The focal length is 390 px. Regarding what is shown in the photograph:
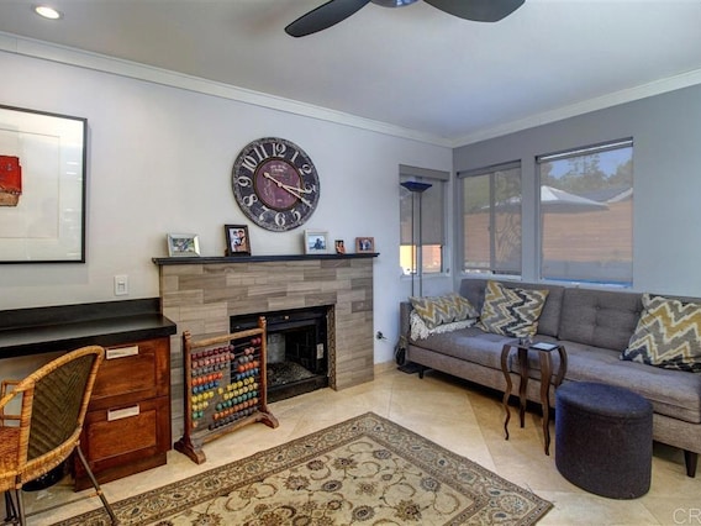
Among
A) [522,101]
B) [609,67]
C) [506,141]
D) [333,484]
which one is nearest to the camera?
[333,484]

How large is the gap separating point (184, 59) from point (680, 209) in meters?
3.69

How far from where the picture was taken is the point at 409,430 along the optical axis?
8.97ft

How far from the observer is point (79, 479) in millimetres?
2090

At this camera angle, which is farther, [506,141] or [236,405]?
[506,141]

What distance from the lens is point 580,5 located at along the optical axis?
6.58 ft

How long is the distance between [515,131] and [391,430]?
3086 millimetres

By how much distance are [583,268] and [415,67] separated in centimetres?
233

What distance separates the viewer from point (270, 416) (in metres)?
2.83

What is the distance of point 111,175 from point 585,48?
3.14 metres

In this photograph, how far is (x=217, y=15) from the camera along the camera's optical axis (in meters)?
2.08

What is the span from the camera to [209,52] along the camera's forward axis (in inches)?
97.3

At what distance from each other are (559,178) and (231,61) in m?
3.04

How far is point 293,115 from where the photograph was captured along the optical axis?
336 centimetres

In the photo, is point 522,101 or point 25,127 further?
point 522,101

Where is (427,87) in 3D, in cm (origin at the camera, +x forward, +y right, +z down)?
(302, 60, -136)

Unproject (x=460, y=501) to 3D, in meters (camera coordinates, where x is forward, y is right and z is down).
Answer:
(1.97, 0.56, 1.21)

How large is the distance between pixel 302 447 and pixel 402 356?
5.65 feet

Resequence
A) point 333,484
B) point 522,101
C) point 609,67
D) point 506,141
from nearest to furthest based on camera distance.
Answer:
point 333,484, point 609,67, point 522,101, point 506,141

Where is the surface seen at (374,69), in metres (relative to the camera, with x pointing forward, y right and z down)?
(2.72, 0.17, -1.34)

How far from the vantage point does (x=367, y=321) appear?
3.71 metres

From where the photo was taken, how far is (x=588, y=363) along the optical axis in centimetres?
262

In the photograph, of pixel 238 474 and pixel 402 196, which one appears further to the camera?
pixel 402 196
